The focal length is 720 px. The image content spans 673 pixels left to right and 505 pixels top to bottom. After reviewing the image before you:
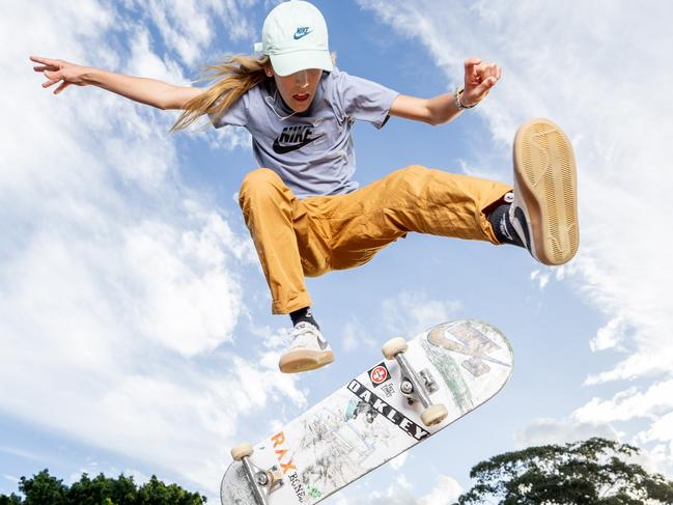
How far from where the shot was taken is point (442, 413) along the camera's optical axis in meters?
4.24

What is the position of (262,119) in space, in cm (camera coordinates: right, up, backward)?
(-43, 78, -423)

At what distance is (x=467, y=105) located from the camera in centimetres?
391

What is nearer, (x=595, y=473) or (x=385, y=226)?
(x=385, y=226)

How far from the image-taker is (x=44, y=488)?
48.2 ft

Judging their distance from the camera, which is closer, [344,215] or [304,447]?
[344,215]

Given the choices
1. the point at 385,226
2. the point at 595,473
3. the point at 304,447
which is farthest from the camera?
the point at 595,473

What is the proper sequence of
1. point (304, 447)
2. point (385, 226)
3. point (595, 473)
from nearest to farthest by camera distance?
point (385, 226), point (304, 447), point (595, 473)

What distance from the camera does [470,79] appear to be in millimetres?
3758

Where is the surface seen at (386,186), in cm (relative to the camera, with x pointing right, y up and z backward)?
(27, 36, -390)

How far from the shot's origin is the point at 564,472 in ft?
61.6

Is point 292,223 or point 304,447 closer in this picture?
point 292,223

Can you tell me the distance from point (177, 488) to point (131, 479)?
1.10 m

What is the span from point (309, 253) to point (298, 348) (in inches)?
26.0

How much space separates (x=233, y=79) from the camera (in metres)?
4.24

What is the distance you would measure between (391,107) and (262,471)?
259cm

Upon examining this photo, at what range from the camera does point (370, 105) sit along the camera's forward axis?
4.18 m

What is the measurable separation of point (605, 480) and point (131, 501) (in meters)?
11.7

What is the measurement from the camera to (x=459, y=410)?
14.7 ft

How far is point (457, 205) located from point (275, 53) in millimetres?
1321

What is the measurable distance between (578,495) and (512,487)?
1.63m

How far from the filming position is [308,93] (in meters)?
4.04

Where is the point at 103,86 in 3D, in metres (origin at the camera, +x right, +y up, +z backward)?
(-1.42, 1.01, -4.42)
